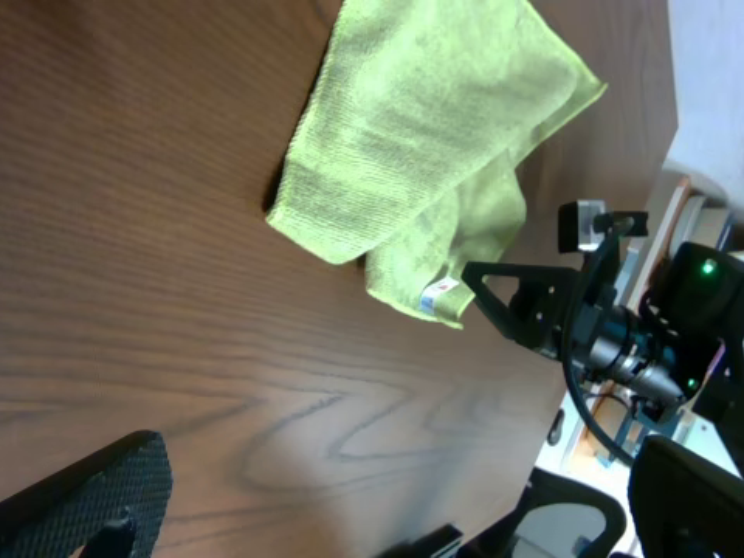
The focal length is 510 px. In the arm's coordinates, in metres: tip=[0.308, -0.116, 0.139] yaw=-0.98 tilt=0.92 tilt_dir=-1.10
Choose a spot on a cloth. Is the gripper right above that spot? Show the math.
Cloth: at (450, 84)
Where the gripper would land: (46, 235)
Error right in the image ≈ 0.244 m
Error up in the image ≈ 0.017 m
Image right, in the arm's axes = (cos(yaw), sin(yaw)) = (cos(-0.98), sin(-0.98)) = (0.557, -0.830)
Image up, in the arm's axes = (-sin(yaw), cos(yaw)) = (0.830, 0.557)
Move = error right · image right + error up · image up = 0.244 · (0.557, -0.830) + 0.017 · (0.830, 0.557) = (0.150, -0.193) m
Target = tip + move = (0.308, -0.116) + (0.150, -0.193) = (0.458, -0.309) m
Distance to move = √(0.150² + (-0.193)²) = 0.244 m
Lined up (within 0.02 m)? 0.244 ≥ 0.02, so no
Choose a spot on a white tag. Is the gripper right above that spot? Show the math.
White tag: at (440, 287)
Where the gripper would land: (46, 235)
Error right in the image ≈ 0.226 m
Error up in the image ≈ -0.125 m
Image right, in the arm's axes = (cos(yaw), sin(yaw)) = (cos(-0.98), sin(-0.98)) = (0.557, -0.830)
Image up, in the arm's axes = (-sin(yaw), cos(yaw)) = (0.830, 0.557)
Move = error right · image right + error up · image up = 0.226 · (0.557, -0.830) + (-0.125) · (0.830, 0.557) = (0.022, -0.257) m
Target = tip + move = (0.308, -0.116) + (0.022, -0.257) = (0.330, -0.373) m
Distance to move = √(0.022² + (-0.257)²) = 0.258 m
Lined up (within 0.02 m)? 0.258 ≥ 0.02, so no
